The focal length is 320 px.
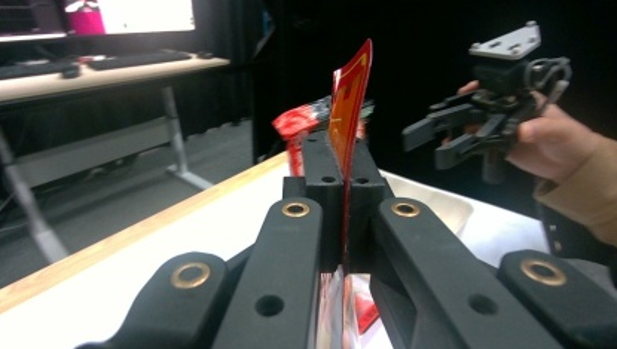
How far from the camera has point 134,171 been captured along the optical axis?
82.32 inches

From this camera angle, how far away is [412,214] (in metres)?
0.076

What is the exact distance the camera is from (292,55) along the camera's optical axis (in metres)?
1.624

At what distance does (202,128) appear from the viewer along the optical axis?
2.631m

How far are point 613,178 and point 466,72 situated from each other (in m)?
0.883

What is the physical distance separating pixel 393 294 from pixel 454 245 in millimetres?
20

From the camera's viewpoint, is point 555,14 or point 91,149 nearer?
point 555,14

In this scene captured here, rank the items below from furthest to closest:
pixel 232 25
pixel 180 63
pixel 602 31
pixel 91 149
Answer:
1. pixel 232 25
2. pixel 91 149
3. pixel 180 63
4. pixel 602 31

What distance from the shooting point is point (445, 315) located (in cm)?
4.9

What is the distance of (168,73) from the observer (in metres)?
1.270

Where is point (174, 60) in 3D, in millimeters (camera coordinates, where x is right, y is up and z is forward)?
(-630, 540, 1516)

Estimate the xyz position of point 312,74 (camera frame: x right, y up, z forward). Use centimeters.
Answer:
(2.3, 49.3, 159.5)

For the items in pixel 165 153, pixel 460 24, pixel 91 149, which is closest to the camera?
pixel 460 24

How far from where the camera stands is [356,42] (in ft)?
4.523

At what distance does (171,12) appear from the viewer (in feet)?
5.633

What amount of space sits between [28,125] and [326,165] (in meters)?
2.108

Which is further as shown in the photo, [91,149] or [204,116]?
[204,116]

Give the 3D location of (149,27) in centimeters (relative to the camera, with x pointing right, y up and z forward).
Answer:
(-83.4, 77.3, 168.4)

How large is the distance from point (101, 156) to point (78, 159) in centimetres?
10.7

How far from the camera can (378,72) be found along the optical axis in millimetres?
1349

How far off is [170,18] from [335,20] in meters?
0.932

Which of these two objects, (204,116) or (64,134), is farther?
(204,116)

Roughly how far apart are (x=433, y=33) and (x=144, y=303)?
1.307 m
